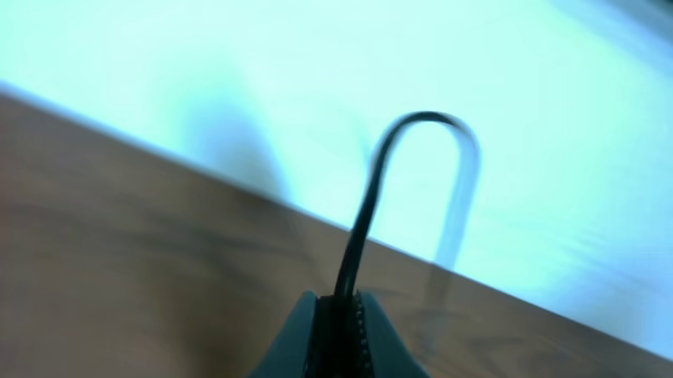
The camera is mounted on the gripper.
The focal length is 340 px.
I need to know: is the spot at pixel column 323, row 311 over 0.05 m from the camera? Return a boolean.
True
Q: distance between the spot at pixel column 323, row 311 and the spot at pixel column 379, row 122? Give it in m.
0.291
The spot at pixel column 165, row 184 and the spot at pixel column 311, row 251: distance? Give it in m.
0.203
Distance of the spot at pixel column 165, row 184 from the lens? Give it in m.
0.423
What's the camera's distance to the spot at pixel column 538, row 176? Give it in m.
0.362
